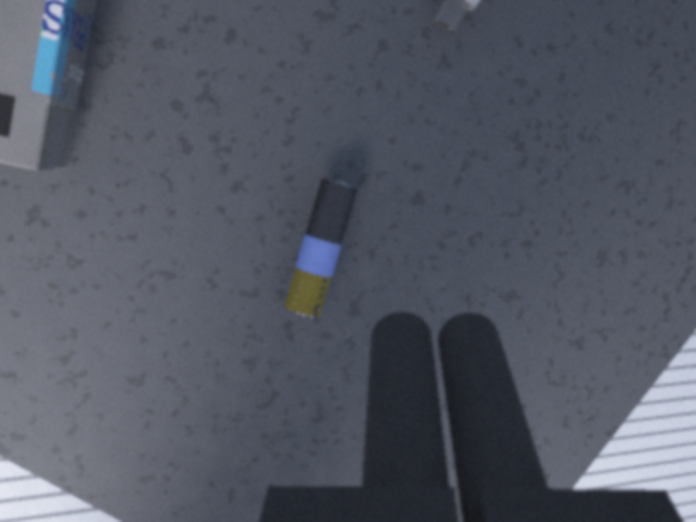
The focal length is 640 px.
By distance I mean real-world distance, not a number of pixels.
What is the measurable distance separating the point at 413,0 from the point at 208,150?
0.12 meters

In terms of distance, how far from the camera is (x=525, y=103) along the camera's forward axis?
0.33 metres

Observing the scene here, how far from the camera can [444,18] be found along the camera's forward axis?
30.4cm

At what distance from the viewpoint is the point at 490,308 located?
348 millimetres

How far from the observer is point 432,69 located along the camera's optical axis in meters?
0.32

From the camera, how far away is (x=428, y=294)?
0.34 metres

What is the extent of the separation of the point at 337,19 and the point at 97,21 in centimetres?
10.6

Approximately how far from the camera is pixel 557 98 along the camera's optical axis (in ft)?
1.10

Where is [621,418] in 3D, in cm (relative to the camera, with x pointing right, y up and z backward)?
(16.6, -9.5, -37.9)

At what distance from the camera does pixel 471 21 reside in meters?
0.32

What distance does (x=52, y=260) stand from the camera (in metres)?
0.30

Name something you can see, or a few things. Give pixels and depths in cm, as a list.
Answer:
- battery (320, 248): 30.4 cm

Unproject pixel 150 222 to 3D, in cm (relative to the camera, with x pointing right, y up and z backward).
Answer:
(-9.1, 1.8, -30.4)
